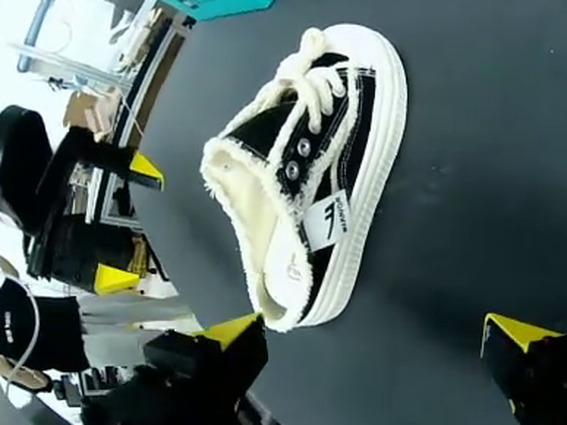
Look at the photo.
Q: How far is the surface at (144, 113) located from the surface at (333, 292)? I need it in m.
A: Approx. 1.329 m.
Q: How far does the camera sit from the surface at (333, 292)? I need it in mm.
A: Approx. 225 mm.
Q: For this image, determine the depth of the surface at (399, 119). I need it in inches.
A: Approx. 8.5 in.
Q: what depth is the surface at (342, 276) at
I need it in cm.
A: Approx. 22.6 cm.
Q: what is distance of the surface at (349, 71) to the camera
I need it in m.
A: Approx. 0.204 m.
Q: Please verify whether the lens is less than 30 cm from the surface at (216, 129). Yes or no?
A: No.
